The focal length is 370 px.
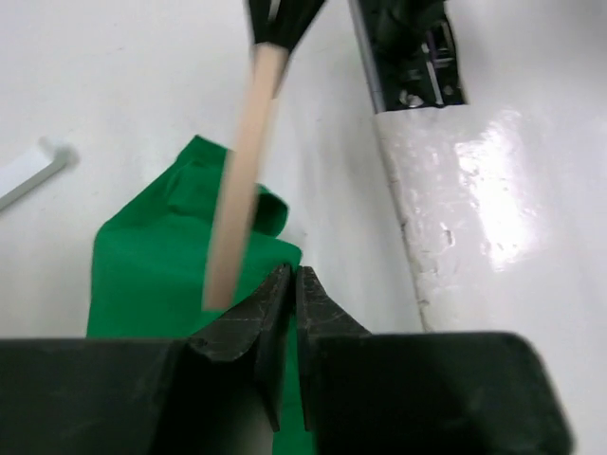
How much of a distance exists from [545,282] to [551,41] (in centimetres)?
35.2

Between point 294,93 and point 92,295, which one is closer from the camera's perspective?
point 92,295

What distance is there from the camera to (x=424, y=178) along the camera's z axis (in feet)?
1.519

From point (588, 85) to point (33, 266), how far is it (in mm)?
746

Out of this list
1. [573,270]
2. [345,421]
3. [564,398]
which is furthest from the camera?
[573,270]

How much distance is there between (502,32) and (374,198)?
1.051 feet

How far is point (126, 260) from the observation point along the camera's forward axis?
1.222 ft

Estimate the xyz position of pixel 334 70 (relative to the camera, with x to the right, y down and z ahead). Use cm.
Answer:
(3.8, -21.7, 49.4)

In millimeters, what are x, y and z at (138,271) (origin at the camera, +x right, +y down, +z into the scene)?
(-167, 39, 370)

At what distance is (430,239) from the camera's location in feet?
1.462

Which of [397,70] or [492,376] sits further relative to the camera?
[397,70]

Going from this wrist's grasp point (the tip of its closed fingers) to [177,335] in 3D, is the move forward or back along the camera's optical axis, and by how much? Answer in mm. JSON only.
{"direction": "forward", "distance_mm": 218}

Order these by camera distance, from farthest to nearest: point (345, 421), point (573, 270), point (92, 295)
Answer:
point (573, 270) → point (92, 295) → point (345, 421)

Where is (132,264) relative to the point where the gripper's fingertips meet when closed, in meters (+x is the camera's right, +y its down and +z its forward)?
(-0.169, 0.016, 0.222)

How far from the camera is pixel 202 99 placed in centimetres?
46.6

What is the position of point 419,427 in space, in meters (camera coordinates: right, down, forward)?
(0.009, 0.015, 0.029)

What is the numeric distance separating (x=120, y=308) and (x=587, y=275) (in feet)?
1.762

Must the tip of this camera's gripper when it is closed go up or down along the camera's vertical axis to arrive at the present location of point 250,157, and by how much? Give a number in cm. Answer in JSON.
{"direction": "up", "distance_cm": 5.7}

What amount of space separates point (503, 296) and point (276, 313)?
420 millimetres

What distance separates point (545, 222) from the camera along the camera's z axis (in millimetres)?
463

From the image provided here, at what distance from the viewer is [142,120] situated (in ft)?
1.489

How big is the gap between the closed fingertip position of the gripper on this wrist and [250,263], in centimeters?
25.1

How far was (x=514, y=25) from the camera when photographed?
0.528 metres

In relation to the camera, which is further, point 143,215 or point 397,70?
point 397,70

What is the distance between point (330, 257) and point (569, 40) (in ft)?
1.563

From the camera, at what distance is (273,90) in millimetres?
209

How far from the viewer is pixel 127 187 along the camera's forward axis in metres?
0.434
